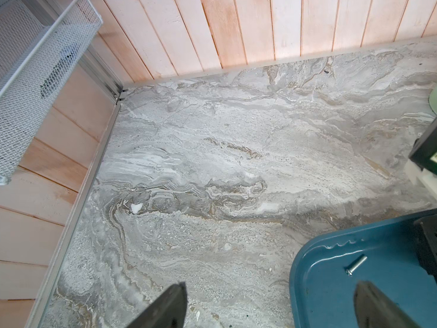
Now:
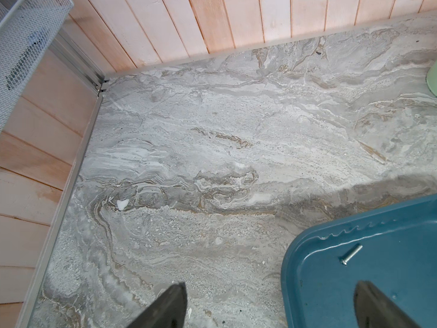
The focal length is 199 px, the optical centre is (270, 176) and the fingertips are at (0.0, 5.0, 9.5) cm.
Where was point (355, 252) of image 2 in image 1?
[360, 263]
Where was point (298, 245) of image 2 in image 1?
[305, 253]
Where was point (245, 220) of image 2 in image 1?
[253, 227]
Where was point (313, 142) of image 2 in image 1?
[320, 156]
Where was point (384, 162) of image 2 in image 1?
[388, 178]
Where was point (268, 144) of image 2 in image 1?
[277, 156]
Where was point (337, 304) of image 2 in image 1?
[341, 312]
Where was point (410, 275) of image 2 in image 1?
[413, 286]
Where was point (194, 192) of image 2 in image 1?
[205, 199]
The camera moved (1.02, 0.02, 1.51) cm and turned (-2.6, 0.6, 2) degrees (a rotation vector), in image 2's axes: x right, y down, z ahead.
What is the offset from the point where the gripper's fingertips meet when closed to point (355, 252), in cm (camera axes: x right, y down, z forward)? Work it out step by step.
Match in image 1: (360, 263)
Lens distortion: small
Corrected for the turn = (360, 263) rotated by (2.6, -0.6, -2) degrees = (359, 249)
Shift in x = 359 - 355 = 4 px, too small to triangulate
Estimated depth ≈ 24.9 cm
Right of the camera ≈ 10.7 cm
Down from the camera ≈ 8.9 cm
From the fingertips = (right, down, depth) - fingertips = (10.7, 8.9, 24.9) - (0.0, 5.0, 9.5) = (10.7, 3.9, 15.4) cm
Would closing now pinch that exact spot? no
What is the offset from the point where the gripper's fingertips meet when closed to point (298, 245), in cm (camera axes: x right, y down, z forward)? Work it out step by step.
Match in image 1: (305, 253)
Lens distortion: small
Corrected for the turn = (305, 253) rotated by (2.6, -0.6, -2) degrees = (305, 241)
Shift in x = 305 - 298 = 7 px, too small to triangulate
Estimated depth ≈ 21.0 cm
Right of the camera ≈ 3.0 cm
Down from the camera ≈ 6.8 cm
From the fingertips = (right, down, depth) - fingertips = (3.0, 6.8, 21.0) - (0.0, 5.0, 9.5) = (3.0, 1.8, 11.5) cm
Would closing now pinch that exact spot? no
